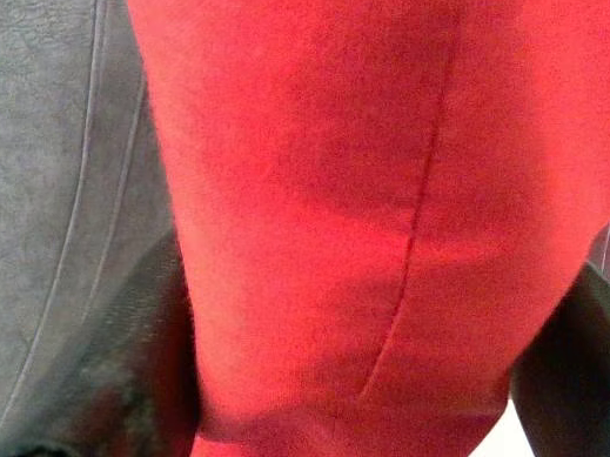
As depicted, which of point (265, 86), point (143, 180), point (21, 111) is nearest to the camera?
point (265, 86)

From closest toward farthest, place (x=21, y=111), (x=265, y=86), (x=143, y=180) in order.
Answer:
1. (x=265, y=86)
2. (x=21, y=111)
3. (x=143, y=180)

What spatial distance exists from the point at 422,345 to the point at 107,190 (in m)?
0.35

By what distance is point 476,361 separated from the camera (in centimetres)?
6.5

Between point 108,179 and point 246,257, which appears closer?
point 246,257

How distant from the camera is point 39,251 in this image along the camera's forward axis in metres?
0.34

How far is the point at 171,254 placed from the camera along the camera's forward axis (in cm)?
7.1

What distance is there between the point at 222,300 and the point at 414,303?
23 millimetres

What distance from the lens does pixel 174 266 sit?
6.8 cm

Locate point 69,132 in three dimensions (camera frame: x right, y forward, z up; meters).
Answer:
(-0.163, 0.334, 0.067)

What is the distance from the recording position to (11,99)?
0.31 meters

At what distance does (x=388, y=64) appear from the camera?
2.01 inches

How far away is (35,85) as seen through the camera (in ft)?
1.04

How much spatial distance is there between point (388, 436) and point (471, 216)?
0.129ft

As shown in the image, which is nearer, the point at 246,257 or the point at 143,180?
the point at 246,257

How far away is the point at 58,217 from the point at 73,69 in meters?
0.10

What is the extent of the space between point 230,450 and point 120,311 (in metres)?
0.03

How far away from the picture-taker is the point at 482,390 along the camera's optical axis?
0.07 meters

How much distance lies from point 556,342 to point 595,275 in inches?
0.44

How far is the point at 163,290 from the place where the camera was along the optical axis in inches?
2.53

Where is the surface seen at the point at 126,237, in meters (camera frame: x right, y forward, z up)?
(-0.149, 0.404, -0.008)

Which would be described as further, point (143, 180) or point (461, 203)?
point (143, 180)

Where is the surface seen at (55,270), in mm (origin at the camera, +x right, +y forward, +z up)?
(-181, 355, -31)
